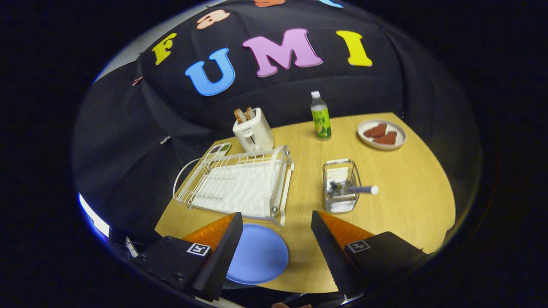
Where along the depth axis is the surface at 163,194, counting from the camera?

713 millimeters

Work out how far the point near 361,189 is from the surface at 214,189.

483 millimeters

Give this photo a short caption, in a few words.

Gripper above a kitchen-style tabletop

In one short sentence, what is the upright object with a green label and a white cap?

It is a plastic drink bottle.

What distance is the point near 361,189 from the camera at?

199 millimeters

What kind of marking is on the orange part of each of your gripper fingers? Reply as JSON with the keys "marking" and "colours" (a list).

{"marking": "square fiducial-style tag", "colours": ["black", "white"]}

